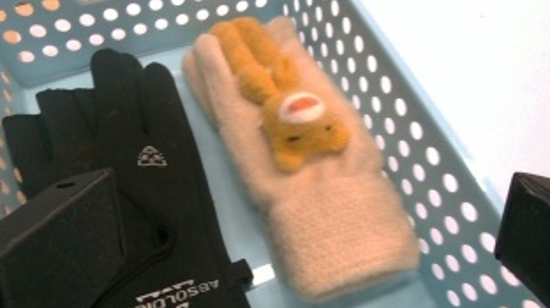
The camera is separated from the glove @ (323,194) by 19.1 centimeters.
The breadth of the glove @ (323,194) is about 7.0 centimeters.
